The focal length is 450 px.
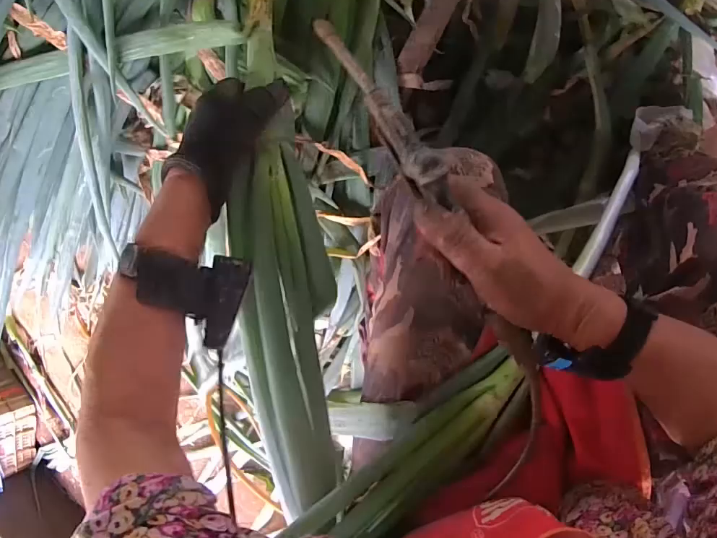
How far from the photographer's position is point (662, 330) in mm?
233

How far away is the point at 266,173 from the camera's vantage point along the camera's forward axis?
0.348 m

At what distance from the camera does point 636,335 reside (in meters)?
0.239

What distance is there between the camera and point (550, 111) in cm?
61.1

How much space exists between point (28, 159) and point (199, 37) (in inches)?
9.97

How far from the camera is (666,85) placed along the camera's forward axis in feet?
1.788

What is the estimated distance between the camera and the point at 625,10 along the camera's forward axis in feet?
1.620

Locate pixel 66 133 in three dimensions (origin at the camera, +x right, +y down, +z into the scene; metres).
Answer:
(-0.332, -0.147, 0.407)

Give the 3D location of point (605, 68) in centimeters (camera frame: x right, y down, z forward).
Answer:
(37.8, -29.5, 54.6)

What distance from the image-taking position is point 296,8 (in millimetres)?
422

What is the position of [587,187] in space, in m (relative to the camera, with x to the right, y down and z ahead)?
(0.331, -0.112, 0.572)

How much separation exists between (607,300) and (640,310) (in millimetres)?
25

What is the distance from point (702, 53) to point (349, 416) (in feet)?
2.485

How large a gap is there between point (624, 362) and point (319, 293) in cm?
23.7

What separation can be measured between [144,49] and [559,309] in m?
0.424

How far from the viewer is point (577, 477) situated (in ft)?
1.034

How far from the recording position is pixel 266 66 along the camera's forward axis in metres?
0.352
